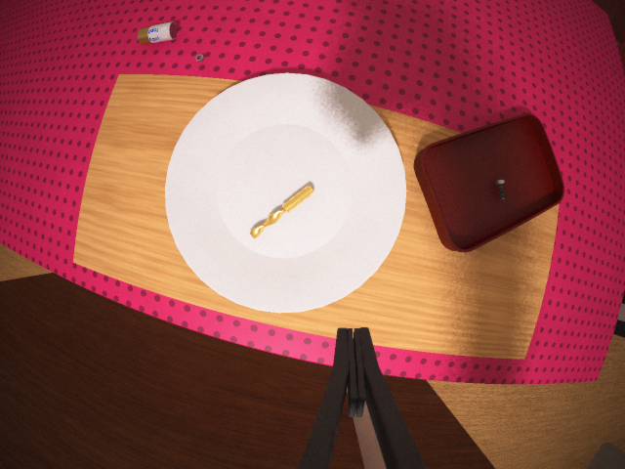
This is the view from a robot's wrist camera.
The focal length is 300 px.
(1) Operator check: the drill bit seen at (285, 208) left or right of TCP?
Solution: Left
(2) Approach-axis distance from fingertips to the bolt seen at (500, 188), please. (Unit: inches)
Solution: 8.6 inches
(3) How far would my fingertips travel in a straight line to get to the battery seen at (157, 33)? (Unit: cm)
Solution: 41.2 centimetres
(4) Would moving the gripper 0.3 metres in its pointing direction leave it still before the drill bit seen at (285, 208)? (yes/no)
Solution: No
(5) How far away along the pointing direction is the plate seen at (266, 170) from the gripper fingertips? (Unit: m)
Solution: 0.211 metres
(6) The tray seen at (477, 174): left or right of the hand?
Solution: Right
